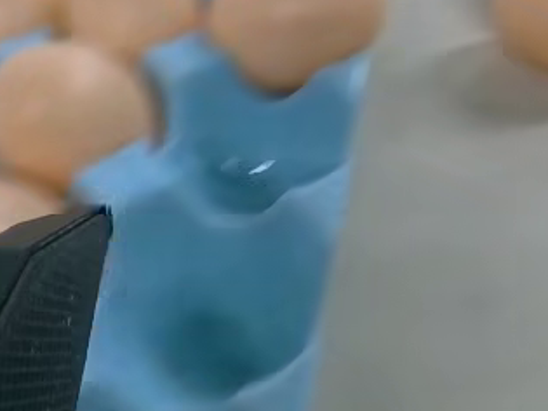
Between the spot at pixel (322, 105) and the spot at pixel (301, 269), the greater distance from the camera belongs to the spot at pixel (322, 105).
The camera is separated from the spot at pixel (254, 28) by 202 mm.
Between the spot at pixel (267, 150) and the spot at pixel (185, 335), the one more in the foreground is the spot at pixel (185, 335).
Straight-line distance, the spot at pixel (263, 98) to the spot at pixel (267, 150): 21 mm.
The distance from the camera to the spot at pixel (126, 32) is 210 mm.
The distance between the lens and the spot at pixel (263, 98) is 202 mm.
The spot at pixel (185, 335) and the spot at pixel (254, 28) are 96 mm apart.
